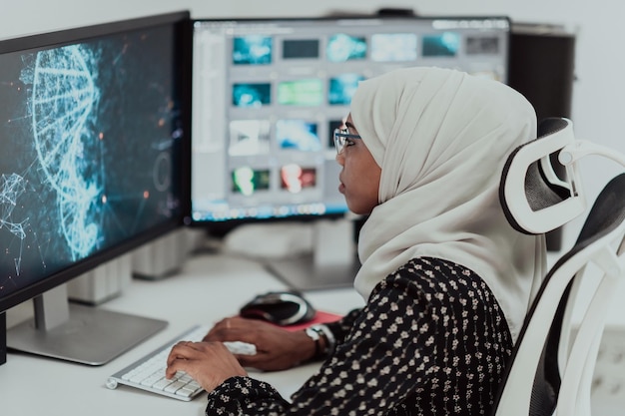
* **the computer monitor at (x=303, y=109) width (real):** 0.61 metres.
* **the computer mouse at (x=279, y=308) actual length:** 0.12 metres.
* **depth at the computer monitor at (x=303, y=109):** 2.43 metres.
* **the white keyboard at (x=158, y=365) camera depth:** 2.06 metres.
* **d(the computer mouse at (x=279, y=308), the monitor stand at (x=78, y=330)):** 0.32 metres.
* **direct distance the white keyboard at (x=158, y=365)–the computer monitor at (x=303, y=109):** 0.59 metres.
